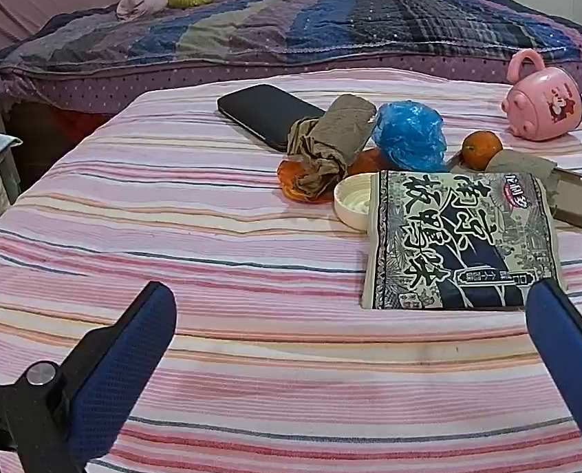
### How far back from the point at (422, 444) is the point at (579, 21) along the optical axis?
about 160.7 cm

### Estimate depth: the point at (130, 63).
about 105.2 cm

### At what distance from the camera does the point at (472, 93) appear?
about 49.0 cm

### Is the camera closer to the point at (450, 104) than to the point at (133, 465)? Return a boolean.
false

